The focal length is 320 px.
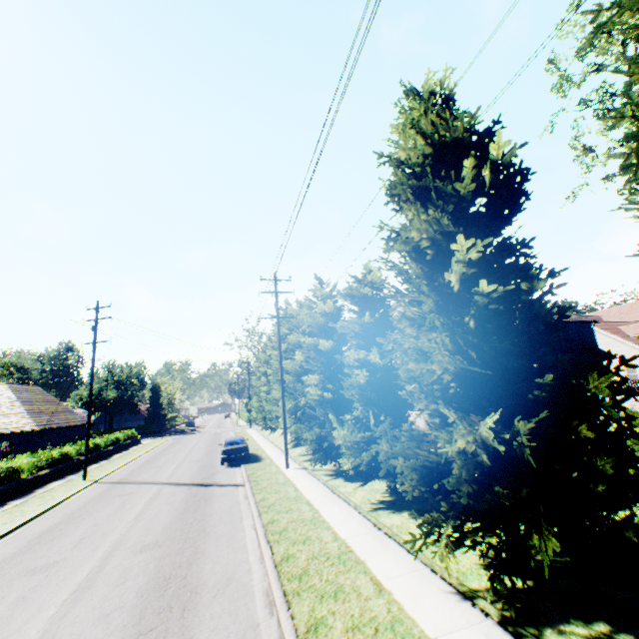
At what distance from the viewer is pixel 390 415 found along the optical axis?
12.2 m

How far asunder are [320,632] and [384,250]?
25.8 feet

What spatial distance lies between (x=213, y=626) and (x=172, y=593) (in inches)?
70.2

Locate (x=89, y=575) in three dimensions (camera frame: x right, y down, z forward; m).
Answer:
(-5.88, 6.54, 8.16)

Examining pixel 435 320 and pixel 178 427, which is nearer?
pixel 435 320

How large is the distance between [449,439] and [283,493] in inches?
370

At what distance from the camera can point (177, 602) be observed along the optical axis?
6.68 m

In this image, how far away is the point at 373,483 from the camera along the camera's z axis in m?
13.9

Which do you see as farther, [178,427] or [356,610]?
[178,427]

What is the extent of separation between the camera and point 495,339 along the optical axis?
6191mm

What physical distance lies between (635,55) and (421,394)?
267 inches

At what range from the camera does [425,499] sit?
1135 cm

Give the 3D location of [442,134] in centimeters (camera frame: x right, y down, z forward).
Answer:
(310, -465, 802)

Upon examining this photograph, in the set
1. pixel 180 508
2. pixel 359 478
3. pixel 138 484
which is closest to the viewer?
pixel 180 508

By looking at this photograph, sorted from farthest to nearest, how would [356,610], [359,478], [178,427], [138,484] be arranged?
[178,427] > [138,484] > [359,478] > [356,610]

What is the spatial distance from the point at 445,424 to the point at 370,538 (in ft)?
11.9

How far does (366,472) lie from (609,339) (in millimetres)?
38229

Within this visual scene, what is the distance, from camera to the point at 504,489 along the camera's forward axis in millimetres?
5965

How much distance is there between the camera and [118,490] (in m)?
17.2

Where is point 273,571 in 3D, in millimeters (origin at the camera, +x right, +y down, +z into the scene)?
(-1065, 5785, 7332)

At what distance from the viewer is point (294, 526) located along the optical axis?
9.80 meters

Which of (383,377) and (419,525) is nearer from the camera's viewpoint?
(419,525)

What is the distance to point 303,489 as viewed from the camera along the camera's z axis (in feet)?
45.0
